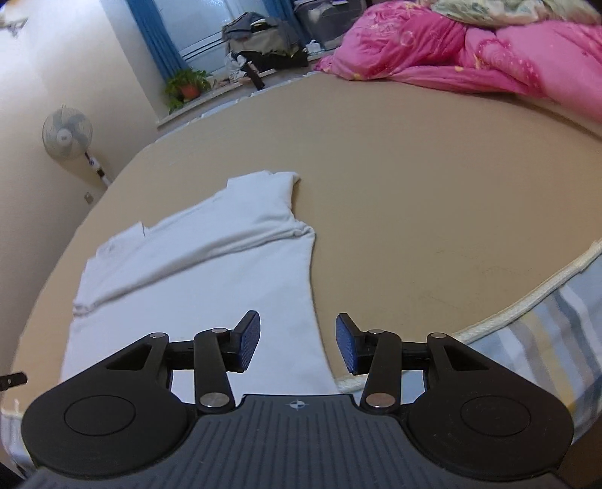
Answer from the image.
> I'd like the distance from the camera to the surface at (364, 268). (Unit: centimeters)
30.3
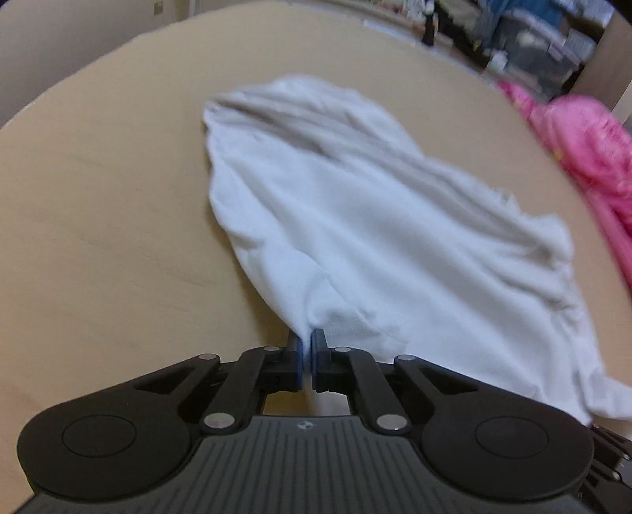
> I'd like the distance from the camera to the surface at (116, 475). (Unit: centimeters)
3.5
